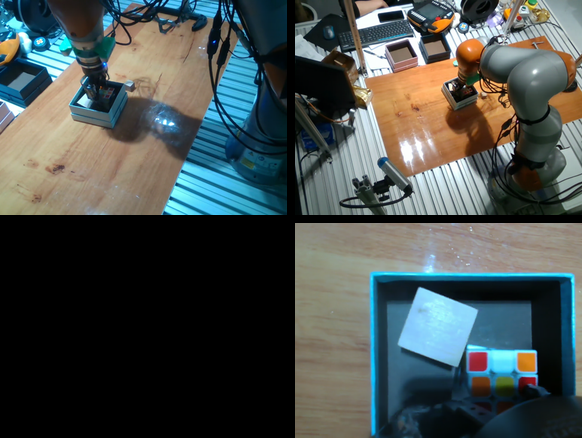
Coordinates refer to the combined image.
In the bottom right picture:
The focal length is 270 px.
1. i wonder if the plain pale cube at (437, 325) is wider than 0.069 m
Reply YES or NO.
NO
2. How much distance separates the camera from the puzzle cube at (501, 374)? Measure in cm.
Close to 19.2 cm.
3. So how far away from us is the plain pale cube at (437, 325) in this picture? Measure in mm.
The camera is 204 mm from the plain pale cube at (437, 325).
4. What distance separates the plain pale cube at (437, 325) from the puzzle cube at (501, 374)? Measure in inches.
Roughly 2.3 in in a straight line.
